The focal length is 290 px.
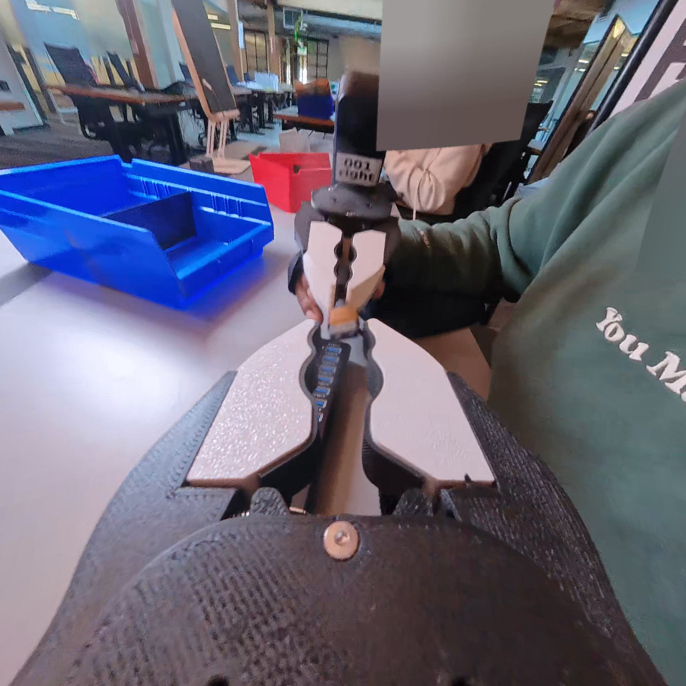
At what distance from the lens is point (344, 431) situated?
9.96 inches

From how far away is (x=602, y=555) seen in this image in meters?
0.169

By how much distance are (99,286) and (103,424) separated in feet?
0.771

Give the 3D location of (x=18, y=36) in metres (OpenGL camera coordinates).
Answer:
(-4.292, 4.051, -3.806)

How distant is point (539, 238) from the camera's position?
32.7cm

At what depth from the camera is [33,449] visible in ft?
0.706

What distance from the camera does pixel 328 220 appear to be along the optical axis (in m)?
0.251

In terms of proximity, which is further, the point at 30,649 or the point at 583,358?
the point at 583,358

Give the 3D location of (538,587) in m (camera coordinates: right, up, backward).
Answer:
(0.030, -0.038, -0.045)

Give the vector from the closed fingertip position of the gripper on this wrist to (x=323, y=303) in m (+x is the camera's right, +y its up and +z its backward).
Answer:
(-0.013, 0.018, -0.054)

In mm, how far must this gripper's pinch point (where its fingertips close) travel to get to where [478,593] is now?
113

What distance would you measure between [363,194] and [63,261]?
1.283 ft

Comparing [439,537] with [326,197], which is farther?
[326,197]

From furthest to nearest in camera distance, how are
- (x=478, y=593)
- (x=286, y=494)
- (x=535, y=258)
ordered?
(x=535, y=258), (x=286, y=494), (x=478, y=593)

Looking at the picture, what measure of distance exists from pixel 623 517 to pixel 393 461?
19.0 centimetres

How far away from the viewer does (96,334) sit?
31.0 centimetres

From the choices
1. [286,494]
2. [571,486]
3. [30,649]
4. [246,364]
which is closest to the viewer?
[286,494]

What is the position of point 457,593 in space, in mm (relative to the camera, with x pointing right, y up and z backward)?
(18, -38, -44)

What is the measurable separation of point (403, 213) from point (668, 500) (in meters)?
0.998

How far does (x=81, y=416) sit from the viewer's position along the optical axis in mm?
238

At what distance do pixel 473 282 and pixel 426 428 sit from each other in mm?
365

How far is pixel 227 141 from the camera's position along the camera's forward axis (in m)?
4.648

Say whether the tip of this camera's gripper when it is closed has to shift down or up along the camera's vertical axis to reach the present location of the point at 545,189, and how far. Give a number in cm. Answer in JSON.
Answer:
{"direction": "up", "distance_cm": 16.3}

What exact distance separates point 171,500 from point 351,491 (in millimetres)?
180

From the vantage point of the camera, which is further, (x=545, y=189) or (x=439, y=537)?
(x=545, y=189)

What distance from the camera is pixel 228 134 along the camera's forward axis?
15.643ft

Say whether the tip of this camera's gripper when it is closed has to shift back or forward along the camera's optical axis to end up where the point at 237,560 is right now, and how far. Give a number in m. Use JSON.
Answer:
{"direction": "back", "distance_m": 0.097}
